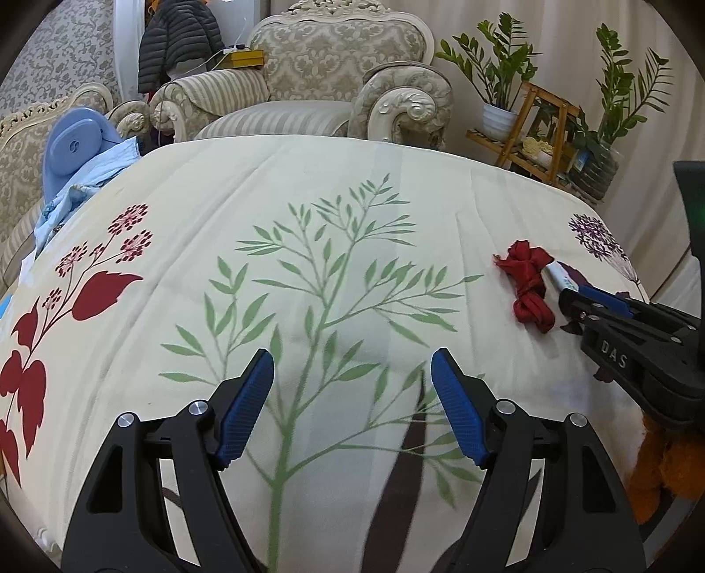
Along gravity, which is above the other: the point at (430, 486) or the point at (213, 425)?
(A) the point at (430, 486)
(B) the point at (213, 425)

(B)

